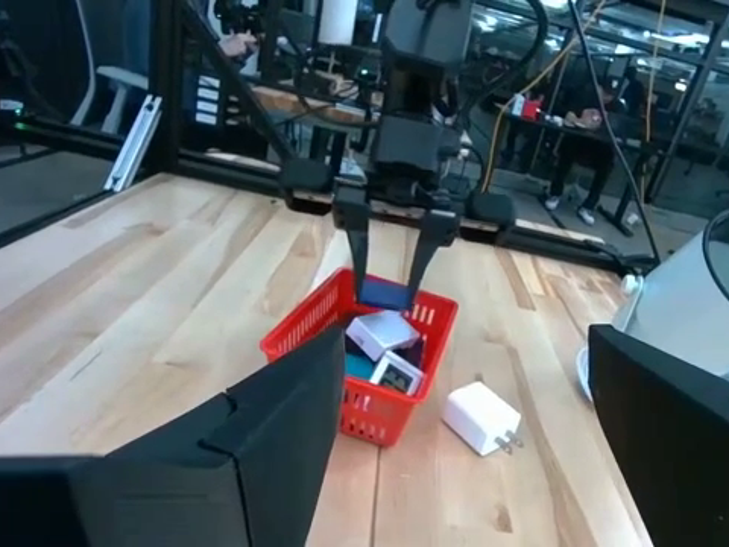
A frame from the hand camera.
the white plug block at (482, 417) aperture needed (centimetres): 6
the white plug block at (482, 417) range from camera (centimetres): 35
